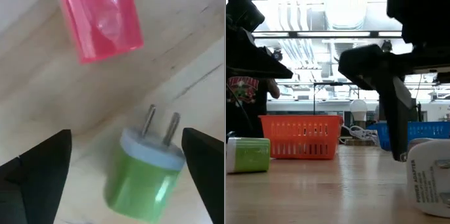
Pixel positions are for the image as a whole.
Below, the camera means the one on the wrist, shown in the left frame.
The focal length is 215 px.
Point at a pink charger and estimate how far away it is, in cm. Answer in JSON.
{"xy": [99, 24], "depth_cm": 8.3}
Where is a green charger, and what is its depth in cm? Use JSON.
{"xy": [145, 174], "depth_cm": 9.6}
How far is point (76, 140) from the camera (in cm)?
12.2
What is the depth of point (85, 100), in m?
0.12
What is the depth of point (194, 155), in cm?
9.4
